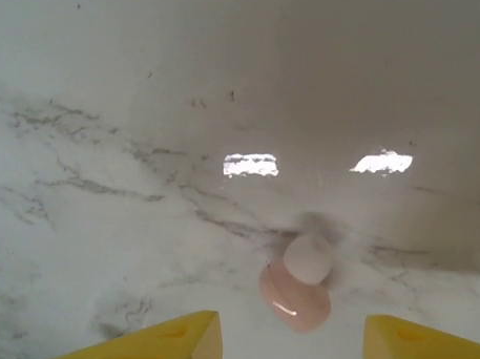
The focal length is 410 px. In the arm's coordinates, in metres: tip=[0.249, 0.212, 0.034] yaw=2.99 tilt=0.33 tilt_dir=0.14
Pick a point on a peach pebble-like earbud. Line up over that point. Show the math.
Peach pebble-like earbud: pixel (296, 291)
Going straight down, the gripper lands at: (309, 294)
Offset right in the image: about -0.003 m
Offset up in the image: about 0.001 m
Image right, in the arm's axes = (cos(yaw), sin(yaw)) = (cos(2.99), sin(2.99)) = (-0.989, 0.151)
Image up, in the arm's axes = (-sin(yaw), cos(yaw)) = (-0.151, -0.989)
Move = offset right * image right + offset up * image up = -0.003 * (-0.989, 0.151) + 0.001 * (-0.151, -0.989) = (0.003, -0.001) m
Goal = tip + move = (0.249, 0.212) + (0.003, -0.001) = (0.252, 0.211) m
Distance to move = sqrt(0.003^2 + (-0.001)^2) = 0.003 m
Lined up to begin with (within 0.02 m)? 0.003 < 0.02, so yes
